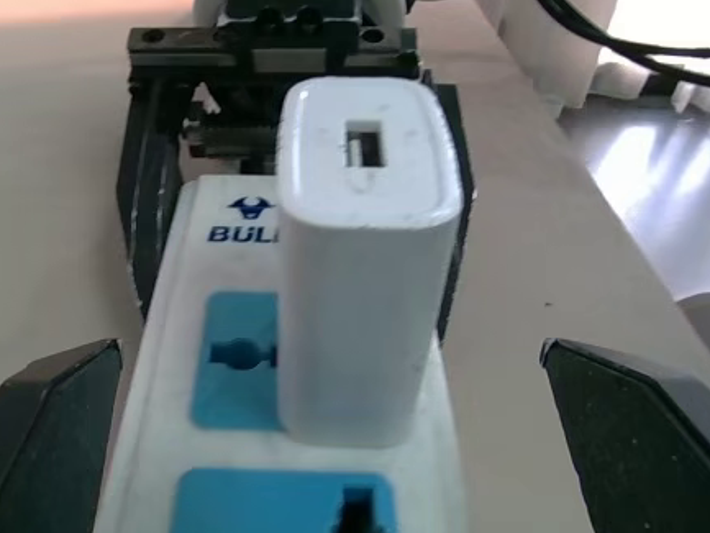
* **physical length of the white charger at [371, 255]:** 56 millimeters.
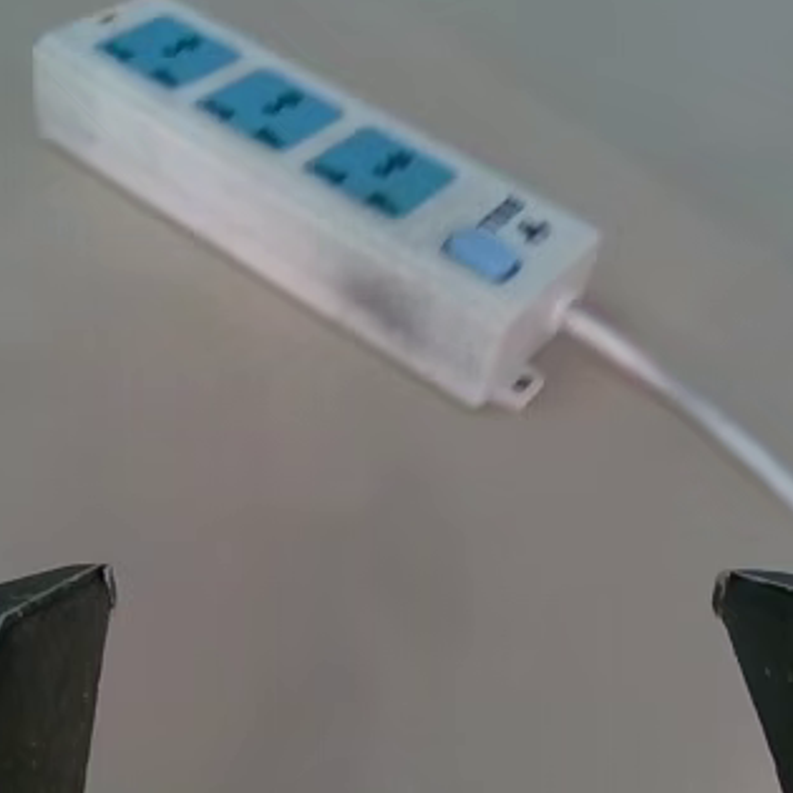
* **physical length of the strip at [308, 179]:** 179 millimeters.
